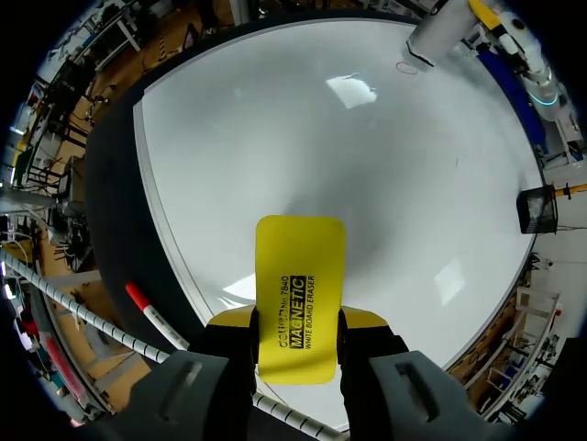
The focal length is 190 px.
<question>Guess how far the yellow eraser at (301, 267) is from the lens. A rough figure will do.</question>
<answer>around 10 centimetres</answer>
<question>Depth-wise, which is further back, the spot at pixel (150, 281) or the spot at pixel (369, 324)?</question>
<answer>the spot at pixel (150, 281)</answer>
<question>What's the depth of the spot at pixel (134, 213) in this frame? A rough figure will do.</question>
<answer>around 16 centimetres</answer>
